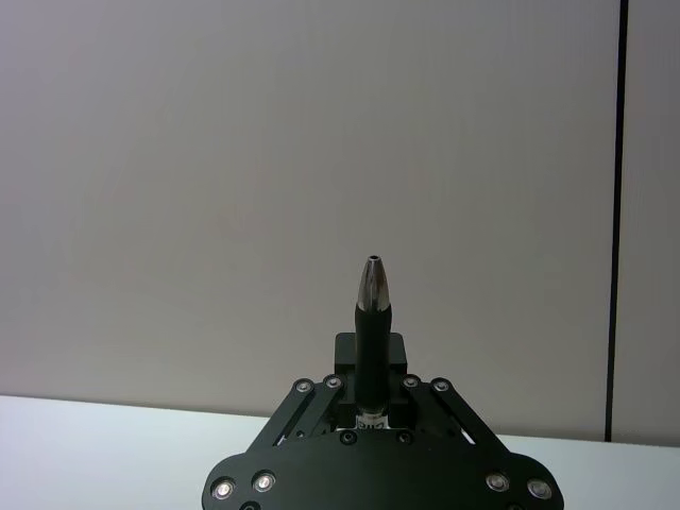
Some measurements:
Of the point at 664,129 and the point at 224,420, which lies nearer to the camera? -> The point at 664,129.
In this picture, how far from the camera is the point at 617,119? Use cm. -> 25.5 cm.
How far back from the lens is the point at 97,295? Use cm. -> 45.3 cm.
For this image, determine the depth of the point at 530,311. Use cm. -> 32.0 cm.
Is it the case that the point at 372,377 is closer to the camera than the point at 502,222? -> Yes.
